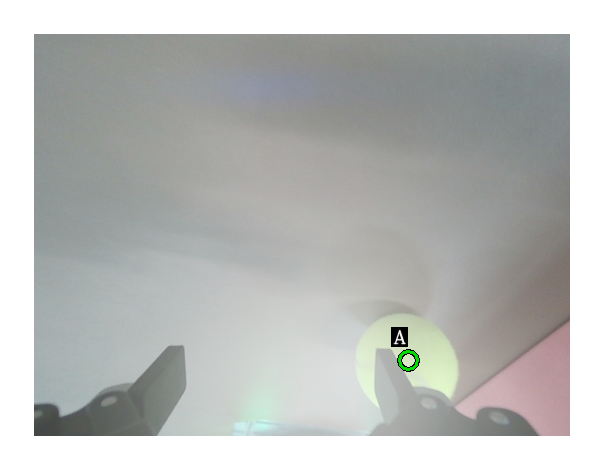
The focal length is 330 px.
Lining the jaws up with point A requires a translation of 7.1 cm to the right and 1.4 cm down.
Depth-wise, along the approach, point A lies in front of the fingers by 1.9 cm.
